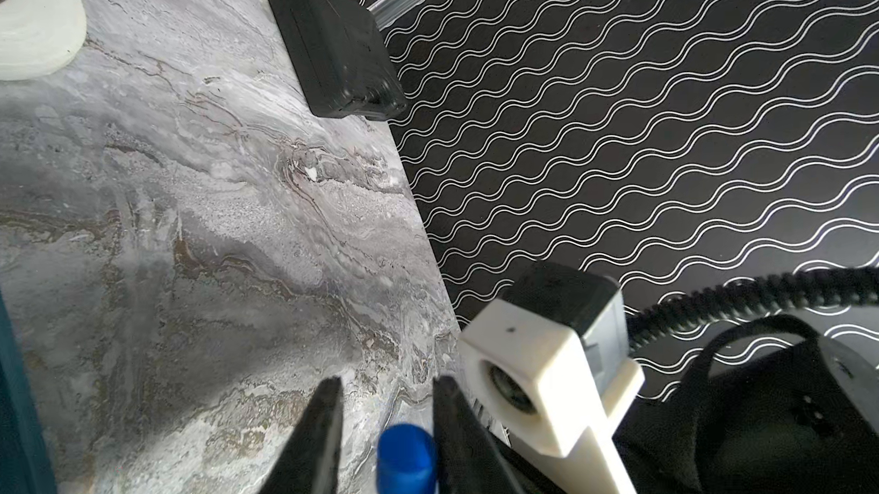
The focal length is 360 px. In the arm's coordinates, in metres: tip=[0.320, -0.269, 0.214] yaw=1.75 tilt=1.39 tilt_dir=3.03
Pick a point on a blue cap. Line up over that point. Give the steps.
Blue cap: at (407, 465)
Where the gripper would land: (40, 475)
Gap right in the picture ≈ -0.008 m, after correcting for the viewing angle (in raw pixels, the point is right of the landing spot)
Gap up in the picture ≈ -0.015 m, after correcting for the viewing angle (in raw pixels, the point is above the landing spot)
Picture right, in the arm's axes = (cos(yaw), sin(yaw)) = (cos(1.75), sin(1.75)) = (-0.178, 0.984)
Picture up, in the arm's axes = (-sin(yaw), cos(yaw)) = (-0.984, -0.178)
Move = gap right × picture right + gap up × picture up = -0.008 × (-0.178, 0.984) + (-0.015) × (-0.984, -0.178) = (0.016, -0.005) m
Goal = tip + move = (0.320, -0.269) + (0.016, -0.005) = (0.336, -0.274) m
Length of the move = √(0.016² + (-0.005)²) = 0.017 m
Already lined up (within 0.02 m)? 0.017 < 0.02, so yes
